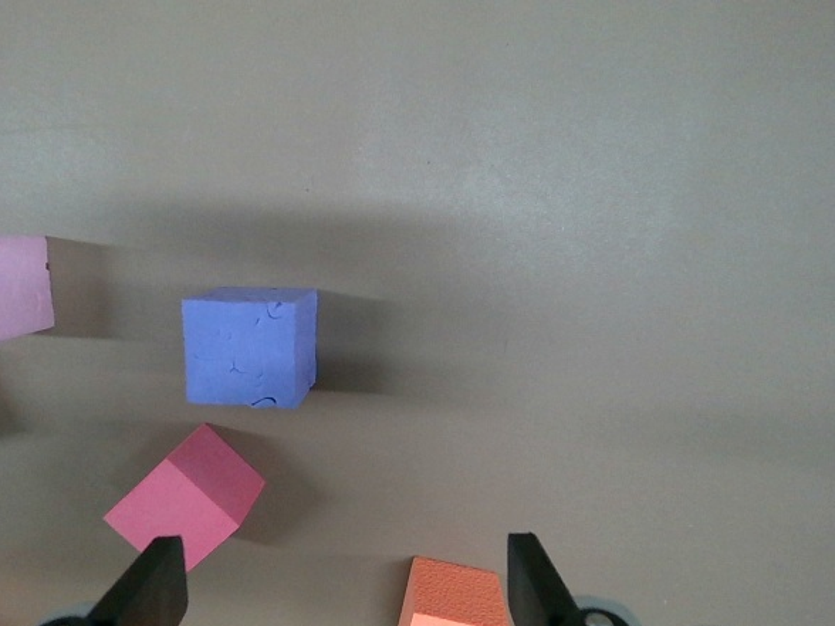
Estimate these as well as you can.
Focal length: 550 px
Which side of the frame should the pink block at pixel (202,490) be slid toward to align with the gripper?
right
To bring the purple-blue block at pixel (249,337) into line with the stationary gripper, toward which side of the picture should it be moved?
right
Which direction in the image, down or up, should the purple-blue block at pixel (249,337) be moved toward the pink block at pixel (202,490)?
down
